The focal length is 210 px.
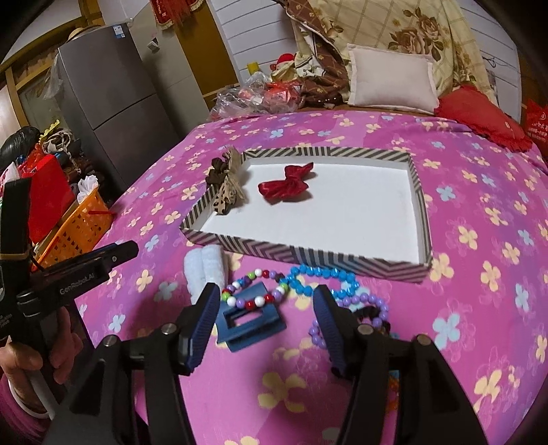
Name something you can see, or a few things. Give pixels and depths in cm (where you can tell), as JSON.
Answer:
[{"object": "blue bead bracelet", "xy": [323, 273]}, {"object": "purple bead bracelet", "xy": [359, 308]}, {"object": "multicoloured bead bracelet", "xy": [253, 291]}, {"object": "dark blue square clip", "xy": [251, 324], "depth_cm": 18.4}, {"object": "orange basket", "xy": [78, 226]}, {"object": "brown leopard bow", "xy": [226, 181], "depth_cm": 34.5}]

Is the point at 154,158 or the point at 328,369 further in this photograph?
the point at 154,158

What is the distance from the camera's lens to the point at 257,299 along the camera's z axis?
7.46 inches

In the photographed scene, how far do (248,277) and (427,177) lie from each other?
337 millimetres

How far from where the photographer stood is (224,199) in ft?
1.087

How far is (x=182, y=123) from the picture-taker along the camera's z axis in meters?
1.549

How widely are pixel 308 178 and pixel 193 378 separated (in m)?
0.340

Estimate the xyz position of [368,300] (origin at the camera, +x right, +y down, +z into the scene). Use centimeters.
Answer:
(10.3, 6.5, 18.0)

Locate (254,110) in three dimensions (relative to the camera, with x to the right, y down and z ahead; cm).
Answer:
(-4.7, -58.4, 86.1)

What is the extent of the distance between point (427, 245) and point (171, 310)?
0.317 meters

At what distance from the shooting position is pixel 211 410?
5.85 inches

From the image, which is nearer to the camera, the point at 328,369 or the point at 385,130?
the point at 328,369

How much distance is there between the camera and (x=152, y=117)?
111.8 cm

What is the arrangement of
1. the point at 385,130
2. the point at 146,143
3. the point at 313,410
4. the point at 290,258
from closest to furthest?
1. the point at 313,410
2. the point at 290,258
3. the point at 385,130
4. the point at 146,143

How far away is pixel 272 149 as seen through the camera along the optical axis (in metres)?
0.394

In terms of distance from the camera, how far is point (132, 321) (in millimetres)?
250

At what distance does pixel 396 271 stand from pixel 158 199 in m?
0.522

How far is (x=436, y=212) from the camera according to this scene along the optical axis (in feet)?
0.731
